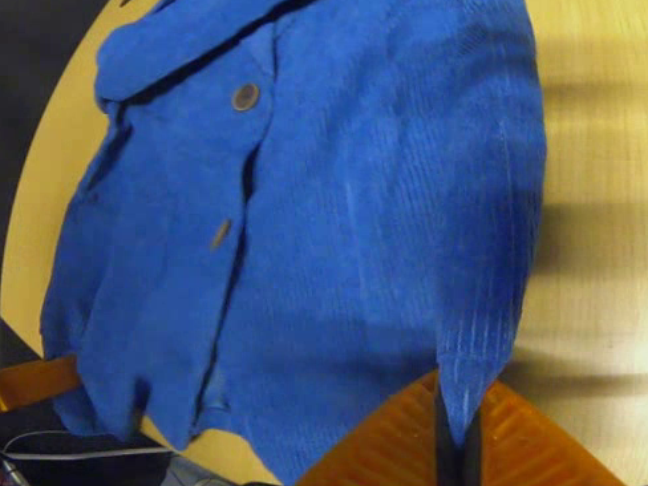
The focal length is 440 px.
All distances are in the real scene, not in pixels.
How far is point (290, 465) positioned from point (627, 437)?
6.20 inches

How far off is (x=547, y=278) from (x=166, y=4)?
535mm

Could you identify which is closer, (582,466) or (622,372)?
(582,466)

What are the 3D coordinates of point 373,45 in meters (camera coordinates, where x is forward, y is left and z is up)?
(0.226, -0.023, 0.132)

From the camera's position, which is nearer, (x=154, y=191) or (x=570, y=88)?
(x=570, y=88)

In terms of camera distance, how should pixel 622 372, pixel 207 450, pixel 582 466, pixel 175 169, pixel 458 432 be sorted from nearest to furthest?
pixel 582 466
pixel 458 432
pixel 622 372
pixel 207 450
pixel 175 169

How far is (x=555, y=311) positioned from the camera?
0.153m

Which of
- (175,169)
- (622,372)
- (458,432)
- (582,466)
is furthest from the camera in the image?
(175,169)

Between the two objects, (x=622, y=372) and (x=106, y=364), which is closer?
(x=622, y=372)

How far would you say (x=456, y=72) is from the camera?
19.1cm

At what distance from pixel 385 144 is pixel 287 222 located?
0.219ft

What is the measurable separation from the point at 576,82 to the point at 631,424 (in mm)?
183

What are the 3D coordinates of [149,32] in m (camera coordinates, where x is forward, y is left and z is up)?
(0.357, 0.195, 0.229)

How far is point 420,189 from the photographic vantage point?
0.189m

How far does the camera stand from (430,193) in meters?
0.185

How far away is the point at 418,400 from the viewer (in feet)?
0.406

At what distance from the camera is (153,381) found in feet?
0.851

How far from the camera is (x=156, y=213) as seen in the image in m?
0.297

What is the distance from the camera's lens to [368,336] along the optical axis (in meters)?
0.186

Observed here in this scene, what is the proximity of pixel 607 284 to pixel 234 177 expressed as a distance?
0.656 ft

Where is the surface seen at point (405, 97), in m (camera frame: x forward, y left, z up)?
(0.206, -0.039, 0.086)

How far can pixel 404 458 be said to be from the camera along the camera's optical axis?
0.311 feet

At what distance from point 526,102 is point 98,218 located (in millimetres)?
346
